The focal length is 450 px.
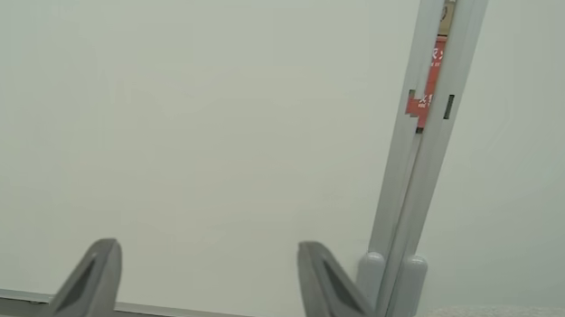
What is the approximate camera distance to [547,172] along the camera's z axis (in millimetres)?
730

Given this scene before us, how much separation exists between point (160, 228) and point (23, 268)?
0.291 meters

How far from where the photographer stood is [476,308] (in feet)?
1.541

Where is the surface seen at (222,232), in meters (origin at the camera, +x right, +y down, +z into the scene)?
(-0.100, 0.126, 0.742)

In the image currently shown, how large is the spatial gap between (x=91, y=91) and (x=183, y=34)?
168 millimetres

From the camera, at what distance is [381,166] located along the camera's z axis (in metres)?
0.724

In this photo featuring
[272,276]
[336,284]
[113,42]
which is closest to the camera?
[336,284]

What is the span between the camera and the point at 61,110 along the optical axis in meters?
0.671

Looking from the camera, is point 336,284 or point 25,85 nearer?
point 336,284

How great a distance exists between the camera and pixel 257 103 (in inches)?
27.01

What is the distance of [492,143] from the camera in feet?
2.348

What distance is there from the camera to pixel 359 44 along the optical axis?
2.203 feet

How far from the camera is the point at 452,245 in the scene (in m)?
0.762

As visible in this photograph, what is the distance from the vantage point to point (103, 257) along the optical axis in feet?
0.305

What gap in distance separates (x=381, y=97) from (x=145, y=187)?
38.6cm

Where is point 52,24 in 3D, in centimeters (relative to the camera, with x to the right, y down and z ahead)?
(-33.9, -20.2, 63.4)

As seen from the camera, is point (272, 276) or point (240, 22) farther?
point (272, 276)

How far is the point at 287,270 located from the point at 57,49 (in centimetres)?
51.6

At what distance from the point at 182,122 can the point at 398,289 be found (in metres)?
0.451

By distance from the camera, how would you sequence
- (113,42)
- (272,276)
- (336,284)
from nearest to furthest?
(336,284)
(113,42)
(272,276)

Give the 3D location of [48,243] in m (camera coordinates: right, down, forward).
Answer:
(-0.422, 0.151, 0.734)

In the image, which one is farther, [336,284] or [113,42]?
[113,42]

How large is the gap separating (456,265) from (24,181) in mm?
738
